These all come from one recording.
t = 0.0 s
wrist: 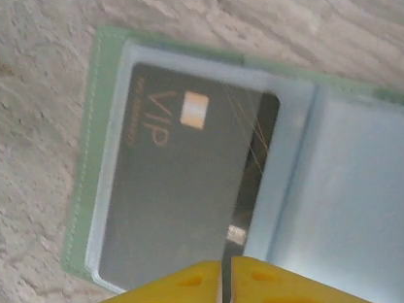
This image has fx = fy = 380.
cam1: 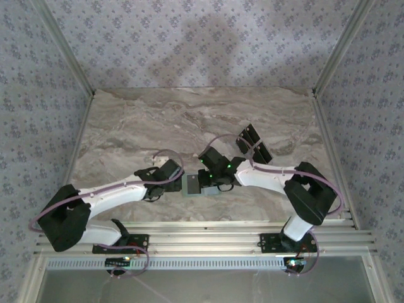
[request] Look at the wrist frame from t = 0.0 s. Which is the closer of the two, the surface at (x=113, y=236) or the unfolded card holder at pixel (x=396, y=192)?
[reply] the unfolded card holder at pixel (x=396, y=192)
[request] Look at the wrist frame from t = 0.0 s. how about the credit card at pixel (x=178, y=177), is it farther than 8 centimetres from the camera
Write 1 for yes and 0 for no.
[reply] 1
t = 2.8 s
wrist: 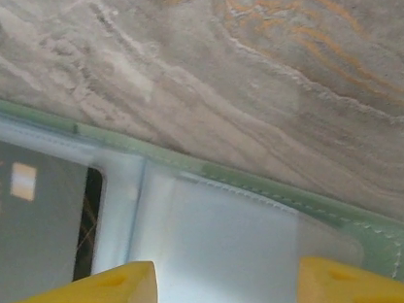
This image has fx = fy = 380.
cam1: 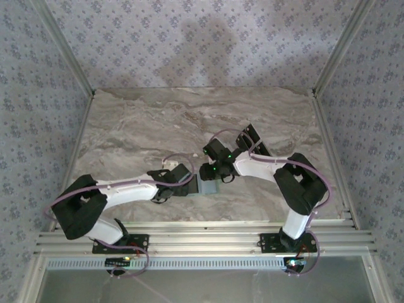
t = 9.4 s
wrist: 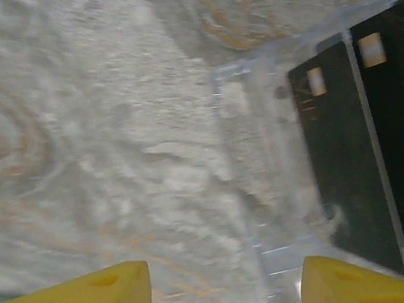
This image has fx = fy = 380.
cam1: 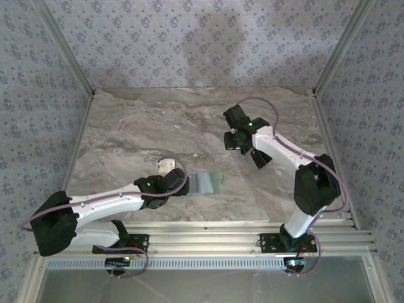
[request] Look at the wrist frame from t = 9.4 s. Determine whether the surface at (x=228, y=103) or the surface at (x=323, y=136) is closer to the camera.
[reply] the surface at (x=323, y=136)
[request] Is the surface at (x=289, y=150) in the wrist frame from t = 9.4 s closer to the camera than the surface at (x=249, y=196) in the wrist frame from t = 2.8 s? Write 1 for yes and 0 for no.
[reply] 0
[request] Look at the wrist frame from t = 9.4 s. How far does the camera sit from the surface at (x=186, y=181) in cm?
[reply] 20.9 centimetres
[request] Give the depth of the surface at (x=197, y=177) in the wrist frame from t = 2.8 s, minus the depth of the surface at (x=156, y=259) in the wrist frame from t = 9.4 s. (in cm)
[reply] -9.9 centimetres
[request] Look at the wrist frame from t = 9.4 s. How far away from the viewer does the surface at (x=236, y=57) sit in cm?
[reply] 20.3 centimetres
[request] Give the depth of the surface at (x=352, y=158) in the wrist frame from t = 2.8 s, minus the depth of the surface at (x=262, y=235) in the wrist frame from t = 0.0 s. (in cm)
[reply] -3.7 centimetres
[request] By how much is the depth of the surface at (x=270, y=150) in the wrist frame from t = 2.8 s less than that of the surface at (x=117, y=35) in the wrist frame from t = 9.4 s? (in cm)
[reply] 10.4 centimetres
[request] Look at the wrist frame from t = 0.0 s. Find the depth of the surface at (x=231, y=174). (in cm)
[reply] 13.6 centimetres
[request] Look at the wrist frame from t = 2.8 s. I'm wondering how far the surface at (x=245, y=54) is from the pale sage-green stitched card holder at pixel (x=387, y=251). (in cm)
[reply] 6.4 centimetres
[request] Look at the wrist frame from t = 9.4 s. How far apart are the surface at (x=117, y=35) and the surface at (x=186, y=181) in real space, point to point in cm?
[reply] 8.9 centimetres
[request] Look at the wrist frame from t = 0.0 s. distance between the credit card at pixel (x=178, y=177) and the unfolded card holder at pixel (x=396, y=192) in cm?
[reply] 7.6 centimetres
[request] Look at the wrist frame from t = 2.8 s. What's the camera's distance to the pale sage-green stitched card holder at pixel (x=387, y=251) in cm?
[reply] 9.7 centimetres
